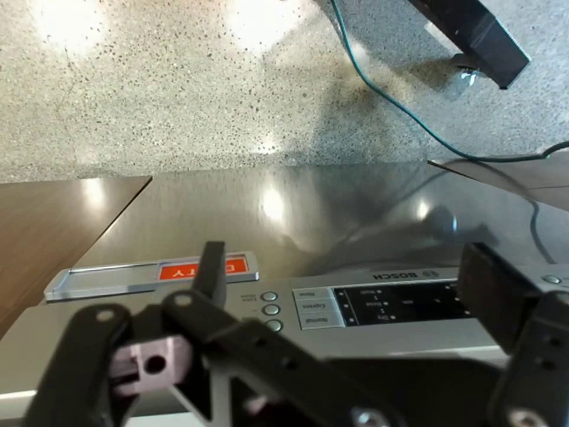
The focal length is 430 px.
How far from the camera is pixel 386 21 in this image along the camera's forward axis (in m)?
0.97

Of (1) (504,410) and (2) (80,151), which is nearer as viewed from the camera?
(1) (504,410)

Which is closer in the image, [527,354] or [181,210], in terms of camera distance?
[527,354]

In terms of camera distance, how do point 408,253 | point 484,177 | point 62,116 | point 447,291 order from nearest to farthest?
point 447,291 → point 408,253 → point 484,177 → point 62,116

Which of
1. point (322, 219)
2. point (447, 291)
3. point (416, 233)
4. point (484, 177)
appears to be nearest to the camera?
point (447, 291)

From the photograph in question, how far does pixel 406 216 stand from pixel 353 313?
1.003 ft

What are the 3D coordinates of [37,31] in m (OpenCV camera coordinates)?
(-0.529, -0.390, 0.900)

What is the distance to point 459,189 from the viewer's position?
2.393 feet

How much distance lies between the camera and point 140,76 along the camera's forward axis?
0.95m

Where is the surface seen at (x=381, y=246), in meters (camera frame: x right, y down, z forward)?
(0.102, 0.035, 0.467)

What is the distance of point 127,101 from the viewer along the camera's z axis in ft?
3.14

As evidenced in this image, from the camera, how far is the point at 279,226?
54.3 cm

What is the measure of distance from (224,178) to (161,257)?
0.44m

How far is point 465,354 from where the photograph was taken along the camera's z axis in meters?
0.28

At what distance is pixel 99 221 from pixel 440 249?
0.45 metres

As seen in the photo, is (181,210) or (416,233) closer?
(416,233)

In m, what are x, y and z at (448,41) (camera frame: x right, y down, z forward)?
(0.365, -0.384, 0.999)

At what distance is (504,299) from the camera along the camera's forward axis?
0.445 ft

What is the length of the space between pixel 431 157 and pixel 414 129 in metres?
0.08

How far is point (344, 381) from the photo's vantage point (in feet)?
0.26

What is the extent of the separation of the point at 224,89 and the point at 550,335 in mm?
950

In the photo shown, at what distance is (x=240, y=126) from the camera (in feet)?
3.29

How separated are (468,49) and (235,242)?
693mm
